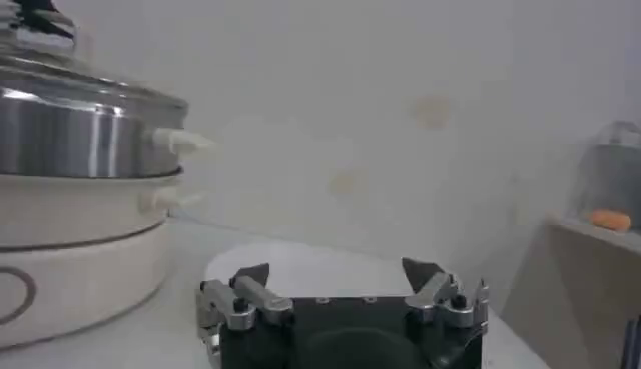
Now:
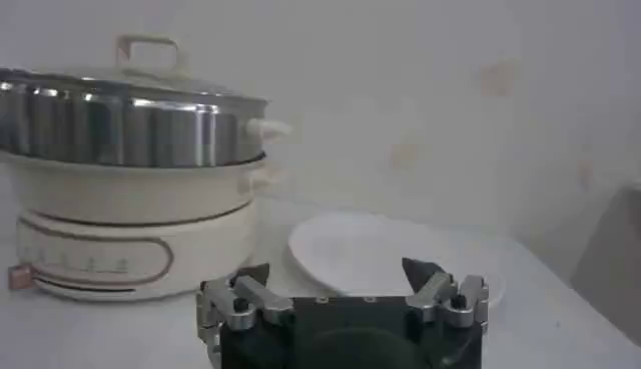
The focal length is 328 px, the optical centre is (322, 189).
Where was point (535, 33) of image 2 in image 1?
[467, 76]
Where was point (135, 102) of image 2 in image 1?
[4, 92]
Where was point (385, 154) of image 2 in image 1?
[325, 183]
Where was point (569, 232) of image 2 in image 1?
[500, 267]
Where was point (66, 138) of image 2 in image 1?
out of view
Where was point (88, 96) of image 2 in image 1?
out of view
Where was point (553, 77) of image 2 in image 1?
[483, 118]
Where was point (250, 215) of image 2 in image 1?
[163, 239]
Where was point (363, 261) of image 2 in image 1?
[291, 294]
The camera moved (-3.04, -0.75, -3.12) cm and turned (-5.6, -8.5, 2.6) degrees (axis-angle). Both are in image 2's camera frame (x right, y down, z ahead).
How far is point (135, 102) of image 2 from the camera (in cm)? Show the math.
Same point in image 1: (4, 92)
Lens distortion: small
With the camera's turn undone = (4, 92) rotated by (5.6, 8.5, -2.6) degrees = (75, 82)
Disparity in x = 75 - 135 = -60 px
Pixels from centre = 75 - 322 = -247 px
Depth = (focal length * move right - pixels from centre * move ahead) / disparity = (328 * (-3.04) - (-247) * (-3.12)) / (-60) = (-997.12 - 770.64) / (-60) = -1767.76 / (-60) = 29.5 cm
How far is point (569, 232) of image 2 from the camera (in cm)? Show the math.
Same point in image 1: (500, 267)
Lens distortion: small
With the camera's turn undone = (500, 267) rotated by (5.6, 8.5, -2.6) degrees = (568, 230)
Disparity in y = 230 - 232 = -2 px, too small to triangulate
Depth: about 68.5 cm
